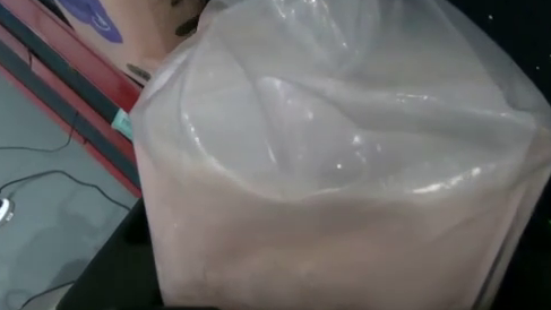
Q: Pick the nearer of the surface at <48, 201> and the surface at <129, 43>.
A: The surface at <129, 43>.
Q: Give me the depth of the surface at <97, 157>.
A: 120 cm.
Q: Can you tell me which is farther away, the surface at <94, 8> or the surface at <108, 168>?
A: The surface at <108, 168>.
Q: Less than 300 cm between the lens and the surface at <28, 123>? (Y/N)
A: Y.
Q: What's the distance from my viewpoint to the surface at <19, 80>?
A: 120 cm.
